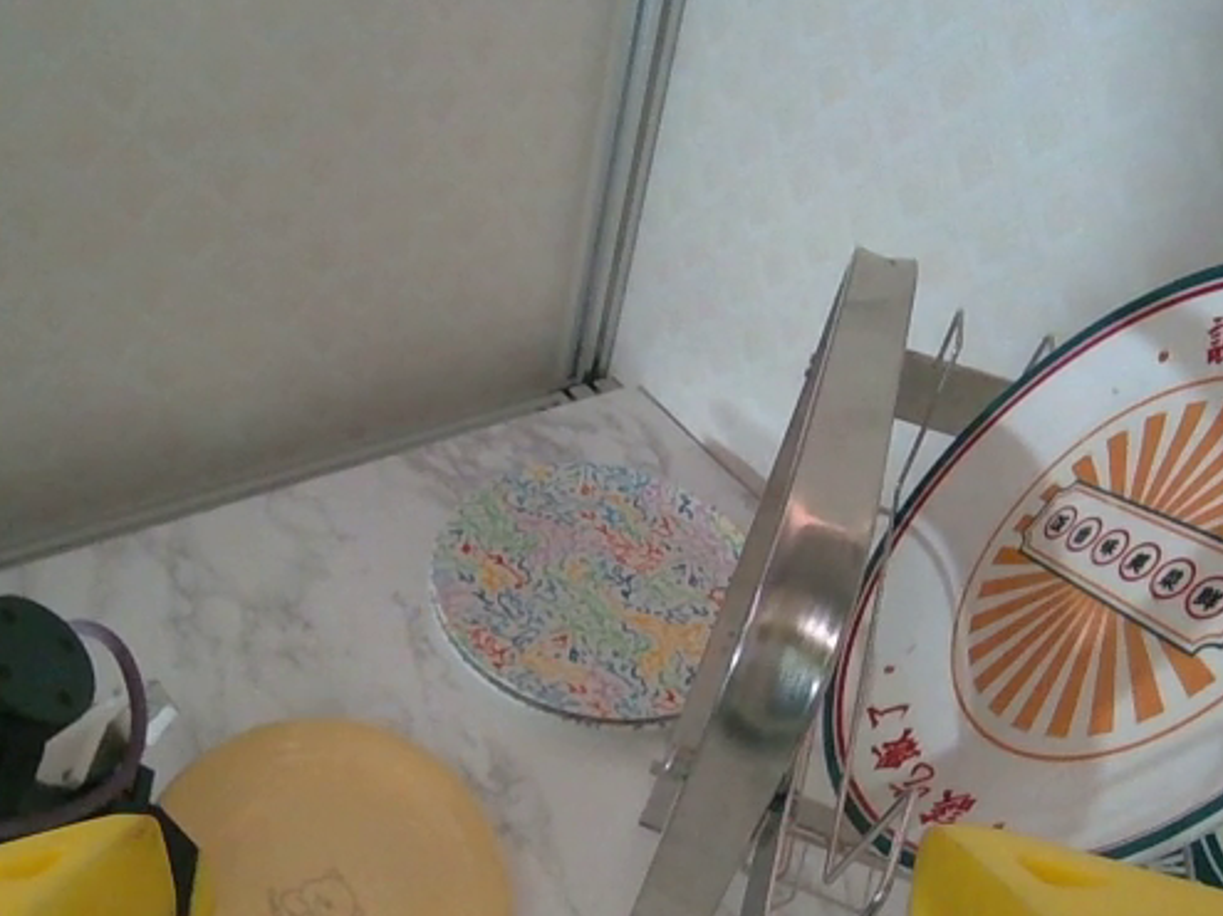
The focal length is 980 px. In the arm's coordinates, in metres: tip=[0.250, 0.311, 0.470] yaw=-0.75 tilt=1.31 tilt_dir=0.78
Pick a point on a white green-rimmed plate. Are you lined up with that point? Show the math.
White green-rimmed plate: at (1100, 677)
Spot straight below the gripper: below the picture
Error right in the picture ≈ 0.142 m
Error up in the picture ≈ 0.101 m
Picture right, in the arm's axes = (cos(yaw), sin(yaw)) = (cos(-0.75), sin(-0.75)) = (0.732, -0.682)
Picture up, in the arm's axes = (-sin(yaw), cos(yaw)) = (0.682, 0.732)
Move = error right * picture right + error up * picture up = 0.142 * (0.732, -0.682) + 0.101 * (0.682, 0.732) = (0.173, -0.023) m
Target = tip + move = (0.250, 0.311) + (0.173, -0.023) = (0.423, 0.288) m
Distance to move = sqrt(0.173^2 + (-0.023)^2) = 0.175 m
Lined up (within 0.02 m)? 0.175 >= 0.02, so no
